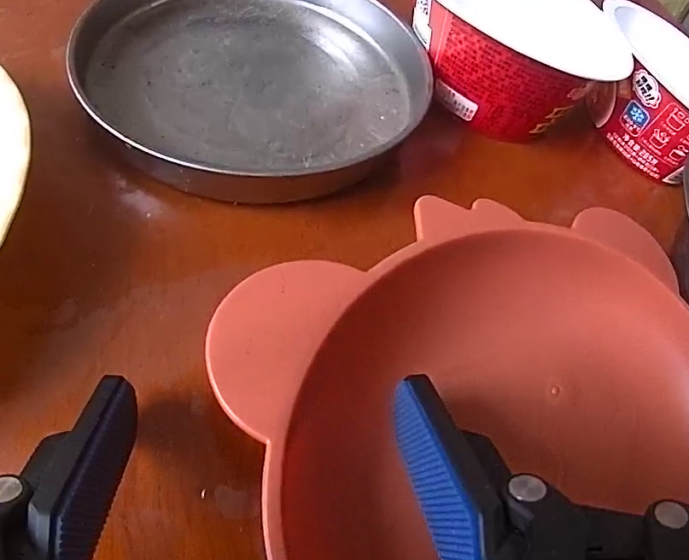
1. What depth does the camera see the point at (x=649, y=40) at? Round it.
Close to 25cm.
